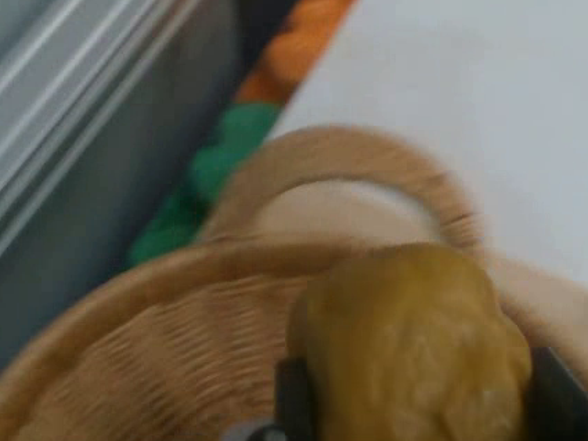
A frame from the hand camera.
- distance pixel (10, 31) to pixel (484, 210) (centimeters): 31.1
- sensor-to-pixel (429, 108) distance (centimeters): 48.4
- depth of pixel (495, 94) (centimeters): 49.0
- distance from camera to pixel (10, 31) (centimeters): 52.8
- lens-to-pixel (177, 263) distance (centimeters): 34.1
